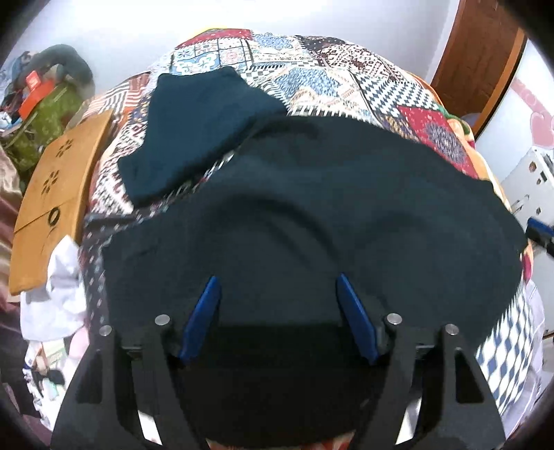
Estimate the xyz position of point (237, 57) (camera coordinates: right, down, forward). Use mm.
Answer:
(-105, -436, 427)

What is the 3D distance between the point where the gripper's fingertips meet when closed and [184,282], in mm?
75

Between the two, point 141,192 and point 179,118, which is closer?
point 141,192

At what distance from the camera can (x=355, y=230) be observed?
136 millimetres

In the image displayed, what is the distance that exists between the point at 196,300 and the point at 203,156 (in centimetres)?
21.1

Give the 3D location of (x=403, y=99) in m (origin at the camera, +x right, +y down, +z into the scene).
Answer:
(0.287, -0.282, 0.362)

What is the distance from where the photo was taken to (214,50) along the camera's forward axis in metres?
0.420

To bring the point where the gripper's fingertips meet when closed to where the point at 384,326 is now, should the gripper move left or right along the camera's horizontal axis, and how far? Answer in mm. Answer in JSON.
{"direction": "right", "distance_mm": 42}

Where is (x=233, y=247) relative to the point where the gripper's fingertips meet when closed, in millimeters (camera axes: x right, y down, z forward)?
(-30, -18, 12)

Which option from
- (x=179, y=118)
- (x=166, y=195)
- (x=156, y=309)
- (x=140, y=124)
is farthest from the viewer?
(x=140, y=124)

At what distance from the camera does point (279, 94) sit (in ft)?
0.992

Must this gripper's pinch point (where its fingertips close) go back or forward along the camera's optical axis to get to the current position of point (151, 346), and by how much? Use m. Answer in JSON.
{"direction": "back", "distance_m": 0.074}

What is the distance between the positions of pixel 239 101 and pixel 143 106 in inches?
10.91

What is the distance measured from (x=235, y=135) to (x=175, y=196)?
0.111 meters

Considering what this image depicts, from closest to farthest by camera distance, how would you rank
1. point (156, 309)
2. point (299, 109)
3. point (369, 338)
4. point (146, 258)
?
point (369, 338), point (156, 309), point (146, 258), point (299, 109)

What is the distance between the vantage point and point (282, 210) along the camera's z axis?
5.60 inches

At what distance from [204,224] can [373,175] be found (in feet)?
0.451

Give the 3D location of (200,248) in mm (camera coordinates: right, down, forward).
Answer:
(-57, 19, 151)

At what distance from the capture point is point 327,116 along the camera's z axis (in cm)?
18.8

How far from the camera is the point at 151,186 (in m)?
0.246

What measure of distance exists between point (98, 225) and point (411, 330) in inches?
12.92

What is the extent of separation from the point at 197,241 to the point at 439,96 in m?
2.565

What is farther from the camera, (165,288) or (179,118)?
(179,118)

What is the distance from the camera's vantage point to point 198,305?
8.6 centimetres

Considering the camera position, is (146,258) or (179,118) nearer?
(146,258)

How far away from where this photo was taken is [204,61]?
0.417 metres

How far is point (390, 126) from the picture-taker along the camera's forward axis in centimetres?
30.3
